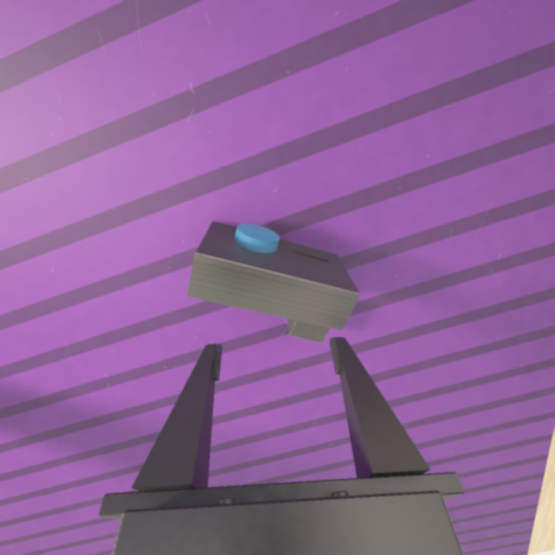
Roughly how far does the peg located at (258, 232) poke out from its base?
About 0.3 inches.
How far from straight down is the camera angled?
About 28°.
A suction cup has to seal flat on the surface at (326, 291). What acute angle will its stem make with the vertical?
About 1°.
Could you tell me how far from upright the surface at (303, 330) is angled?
About 90°.
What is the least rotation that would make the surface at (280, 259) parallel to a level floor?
About 90°.
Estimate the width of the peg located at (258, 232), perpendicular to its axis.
About 1.2 inches.
